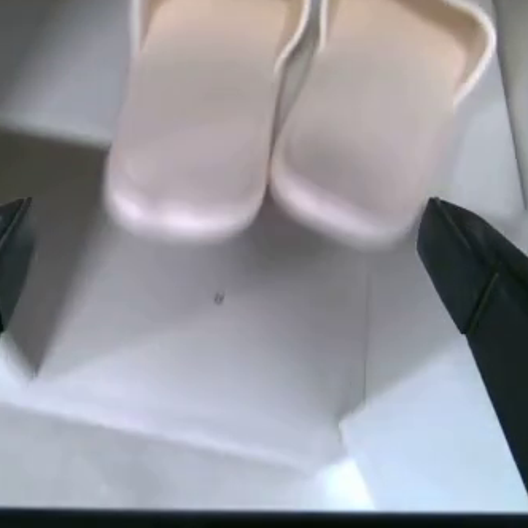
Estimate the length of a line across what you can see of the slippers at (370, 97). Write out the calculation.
True size ~ 8.0 cm
Endpoints: (309, 70), (454, 135)
Size in the image = sqrt((454 - 309)**2 + (135 - 70)**2) = 159 px
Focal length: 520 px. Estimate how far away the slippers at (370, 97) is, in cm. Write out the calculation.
Distance = focal length * true size / size in the image = 520 * 8.0 / 159 = 26.2 cm
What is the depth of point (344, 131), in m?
0.250
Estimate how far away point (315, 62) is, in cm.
26.5
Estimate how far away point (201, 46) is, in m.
0.266
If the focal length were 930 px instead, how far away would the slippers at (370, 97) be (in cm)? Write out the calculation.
Distance = focal length * true size / size in the image = 930 * 8.0 / 159 = 46.8 cm
